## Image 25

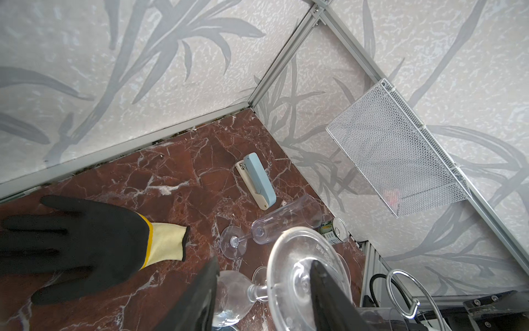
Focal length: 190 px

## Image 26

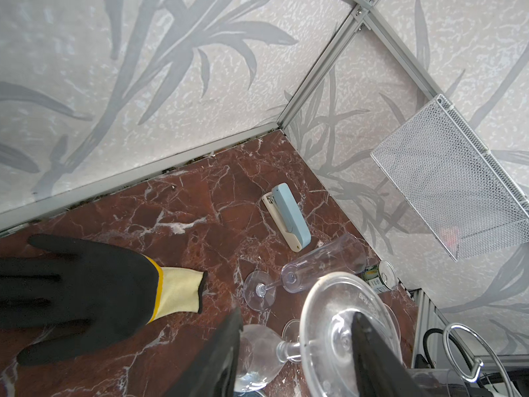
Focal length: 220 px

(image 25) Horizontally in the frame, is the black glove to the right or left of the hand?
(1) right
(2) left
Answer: (2) left
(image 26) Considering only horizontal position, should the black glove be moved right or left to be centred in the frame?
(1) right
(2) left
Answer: (1) right
